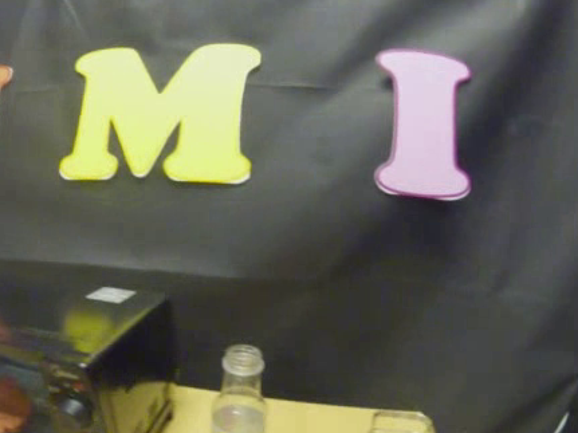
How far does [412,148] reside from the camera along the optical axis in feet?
2.237

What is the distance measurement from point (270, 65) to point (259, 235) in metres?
0.341

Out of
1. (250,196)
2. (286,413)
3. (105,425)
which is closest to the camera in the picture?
(105,425)

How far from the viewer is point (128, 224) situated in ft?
2.402

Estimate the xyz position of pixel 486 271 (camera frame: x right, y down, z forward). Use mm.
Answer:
(342, 92, 683)

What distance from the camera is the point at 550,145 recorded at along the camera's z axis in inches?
26.34

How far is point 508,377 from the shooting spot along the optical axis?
0.677 m

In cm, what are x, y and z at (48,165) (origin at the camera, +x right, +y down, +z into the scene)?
(-44.6, -13.2, 72.4)

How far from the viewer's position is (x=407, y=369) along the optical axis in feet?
2.289

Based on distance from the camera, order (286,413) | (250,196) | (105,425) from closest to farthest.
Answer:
(105,425)
(286,413)
(250,196)

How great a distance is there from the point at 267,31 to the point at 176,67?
0.583 ft

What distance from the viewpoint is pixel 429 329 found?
69.3 centimetres

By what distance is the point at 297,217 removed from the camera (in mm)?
708

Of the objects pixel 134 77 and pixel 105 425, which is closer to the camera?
pixel 105 425

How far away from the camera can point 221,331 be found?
72.4cm

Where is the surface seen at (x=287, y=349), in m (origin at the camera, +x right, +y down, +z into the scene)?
(0.000, 0.261, 0.714)

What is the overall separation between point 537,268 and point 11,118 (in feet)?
3.432

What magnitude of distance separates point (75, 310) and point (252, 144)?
16.39 inches

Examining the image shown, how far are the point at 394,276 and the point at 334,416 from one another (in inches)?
10.90

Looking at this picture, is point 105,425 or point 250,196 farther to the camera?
point 250,196

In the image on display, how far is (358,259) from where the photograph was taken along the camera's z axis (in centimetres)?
70.0

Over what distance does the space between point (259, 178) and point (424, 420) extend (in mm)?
486
